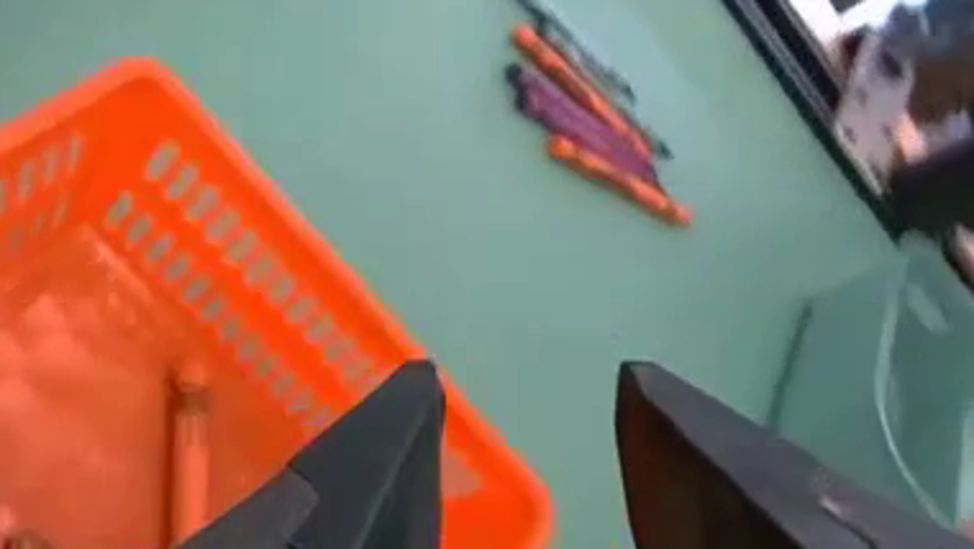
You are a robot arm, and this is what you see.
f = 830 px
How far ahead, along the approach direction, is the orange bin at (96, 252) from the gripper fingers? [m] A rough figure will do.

~0.11 meters

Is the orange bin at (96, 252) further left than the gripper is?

yes

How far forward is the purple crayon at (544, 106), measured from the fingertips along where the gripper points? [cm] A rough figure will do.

~26 centimeters

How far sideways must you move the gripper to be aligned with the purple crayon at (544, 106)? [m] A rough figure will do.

right: 0.03 meters

